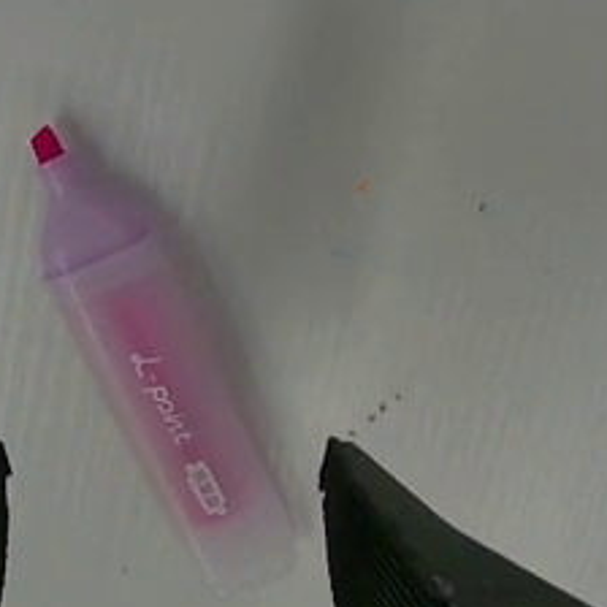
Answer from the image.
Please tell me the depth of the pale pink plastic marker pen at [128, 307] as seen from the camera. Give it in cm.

The camera is separated from the pale pink plastic marker pen at [128, 307] by 20.2 centimetres.

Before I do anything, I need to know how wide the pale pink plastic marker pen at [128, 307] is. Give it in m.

The real-world width of the pale pink plastic marker pen at [128, 307] is close to 0.022 metres.

